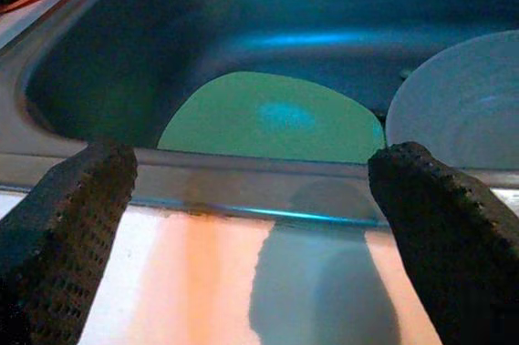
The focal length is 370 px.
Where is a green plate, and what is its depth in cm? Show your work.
Position in the image: (246, 113)
Edge pixels: (180, 109), (380, 124)
Apparent span = sqrt((380 - 180)^2 + (124 - 109)^2) = 201 px
Real span ≈ 21.2 cm
Distance = focal length * real span / apparent span = 370 * 21.2 / 201 = 39.0 cm
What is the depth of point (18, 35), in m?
0.303
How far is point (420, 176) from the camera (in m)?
0.078
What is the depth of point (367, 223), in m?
0.110
